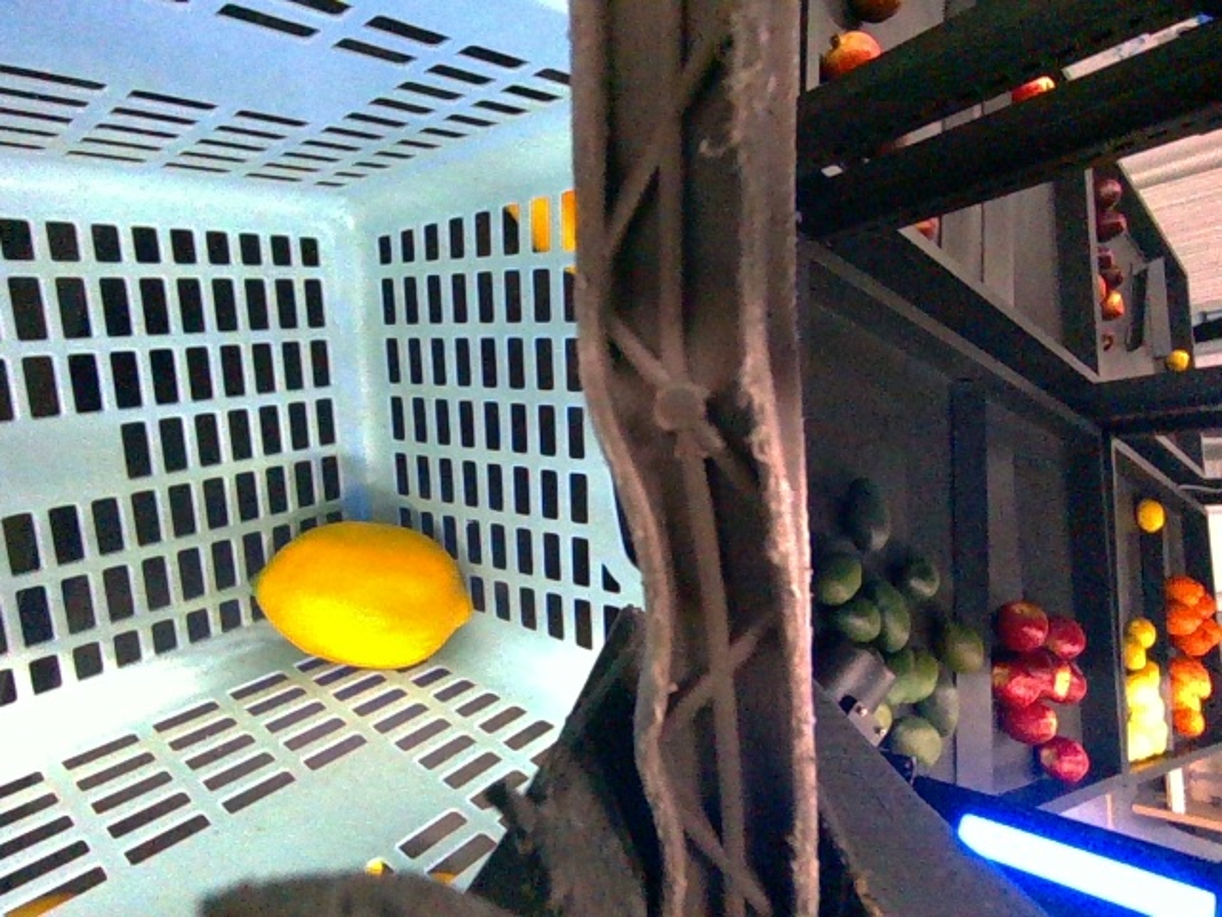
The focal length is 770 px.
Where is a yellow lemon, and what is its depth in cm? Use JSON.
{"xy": [363, 593], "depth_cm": 31.4}
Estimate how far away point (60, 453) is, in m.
0.274
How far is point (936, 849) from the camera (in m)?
0.065
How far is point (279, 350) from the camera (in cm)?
33.2
